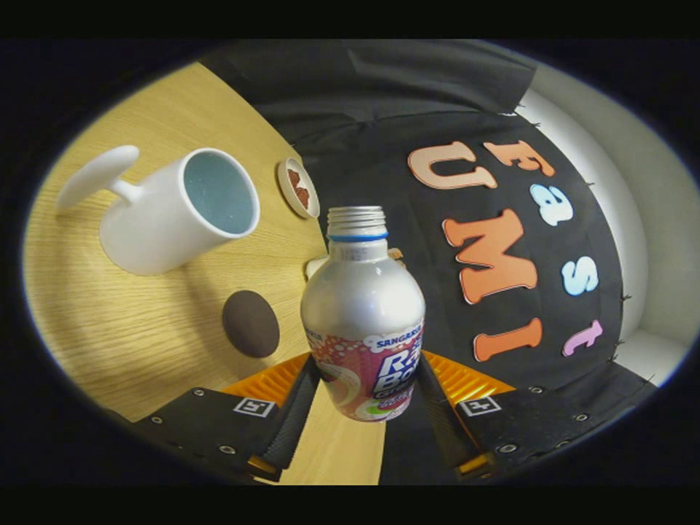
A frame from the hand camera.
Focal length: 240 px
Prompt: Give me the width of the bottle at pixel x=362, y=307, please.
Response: about 0.059 m

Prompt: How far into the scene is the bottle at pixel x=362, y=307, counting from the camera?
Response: about 0.098 m

